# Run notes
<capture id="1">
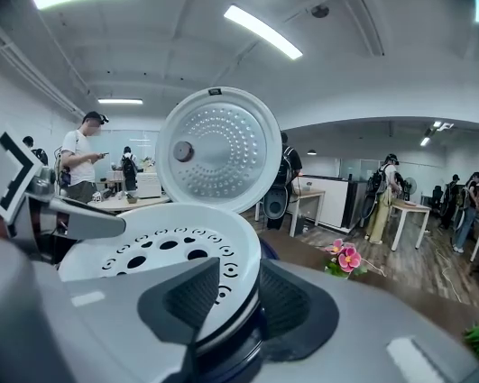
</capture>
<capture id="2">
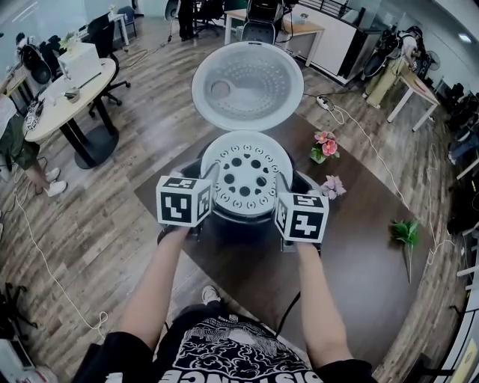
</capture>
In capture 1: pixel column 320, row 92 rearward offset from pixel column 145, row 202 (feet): 3.5
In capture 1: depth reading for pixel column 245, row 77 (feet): 10.2
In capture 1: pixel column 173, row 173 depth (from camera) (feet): 0.9
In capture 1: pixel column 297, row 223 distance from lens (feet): 7.0
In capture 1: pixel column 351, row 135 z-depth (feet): 14.5
